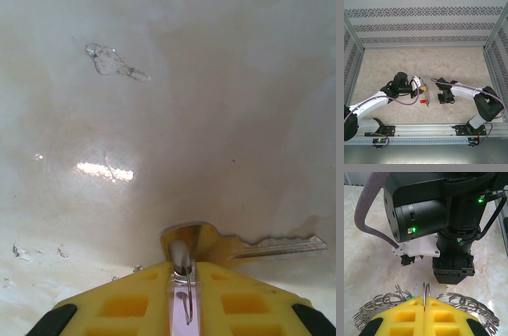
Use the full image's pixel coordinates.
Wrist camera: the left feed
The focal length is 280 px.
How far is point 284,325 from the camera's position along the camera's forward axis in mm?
55

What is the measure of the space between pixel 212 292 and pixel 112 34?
7.0cm

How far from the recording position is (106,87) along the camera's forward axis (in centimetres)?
7.5

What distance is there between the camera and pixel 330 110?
0.069m

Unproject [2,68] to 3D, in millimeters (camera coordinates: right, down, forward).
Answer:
(-45, -27, 78)

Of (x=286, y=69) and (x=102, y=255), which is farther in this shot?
(x=102, y=255)

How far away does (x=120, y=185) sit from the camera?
3.42 inches

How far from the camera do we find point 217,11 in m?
0.064

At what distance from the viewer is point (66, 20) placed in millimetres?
70

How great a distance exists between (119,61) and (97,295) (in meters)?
0.060

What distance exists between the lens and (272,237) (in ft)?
0.283

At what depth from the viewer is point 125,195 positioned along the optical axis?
0.088m

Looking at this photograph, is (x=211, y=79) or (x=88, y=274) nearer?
(x=211, y=79)

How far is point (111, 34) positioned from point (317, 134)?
59mm

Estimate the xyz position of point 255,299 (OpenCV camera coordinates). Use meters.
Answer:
(0.022, 0.034, 0.069)
